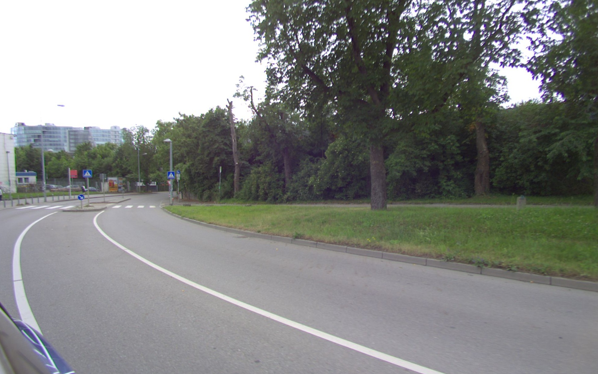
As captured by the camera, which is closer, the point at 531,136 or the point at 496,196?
the point at 531,136

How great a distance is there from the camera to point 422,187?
21.1 m

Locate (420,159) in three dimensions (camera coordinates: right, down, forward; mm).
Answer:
(7614, -1699, 20154)

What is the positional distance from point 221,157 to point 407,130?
858 inches

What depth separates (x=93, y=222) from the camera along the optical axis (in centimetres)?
1618

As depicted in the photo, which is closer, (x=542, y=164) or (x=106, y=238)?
(x=106, y=238)

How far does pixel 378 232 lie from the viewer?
8908 millimetres

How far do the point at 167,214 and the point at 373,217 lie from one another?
15734mm

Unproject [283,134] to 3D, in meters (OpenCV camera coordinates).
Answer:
(-1.24, -3.92, 24.54)

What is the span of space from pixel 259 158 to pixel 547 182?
21.4 metres

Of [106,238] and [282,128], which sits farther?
[282,128]

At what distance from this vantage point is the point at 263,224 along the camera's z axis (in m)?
12.3

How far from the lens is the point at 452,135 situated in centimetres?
2256

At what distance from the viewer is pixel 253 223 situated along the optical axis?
13.2 meters

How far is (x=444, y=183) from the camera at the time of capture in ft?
65.5

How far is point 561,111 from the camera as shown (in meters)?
18.5

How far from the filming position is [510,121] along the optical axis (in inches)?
844

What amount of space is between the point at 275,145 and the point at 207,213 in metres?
11.3

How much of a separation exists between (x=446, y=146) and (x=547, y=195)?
19.6 feet

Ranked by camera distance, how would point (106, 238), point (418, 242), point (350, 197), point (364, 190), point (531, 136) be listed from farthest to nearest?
1. point (364, 190)
2. point (350, 197)
3. point (531, 136)
4. point (106, 238)
5. point (418, 242)

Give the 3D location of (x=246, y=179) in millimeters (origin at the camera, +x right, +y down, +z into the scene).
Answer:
(-4989, -702, 29876)

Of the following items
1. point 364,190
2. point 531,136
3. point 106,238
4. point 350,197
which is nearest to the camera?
point 106,238

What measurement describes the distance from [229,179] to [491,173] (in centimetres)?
2207
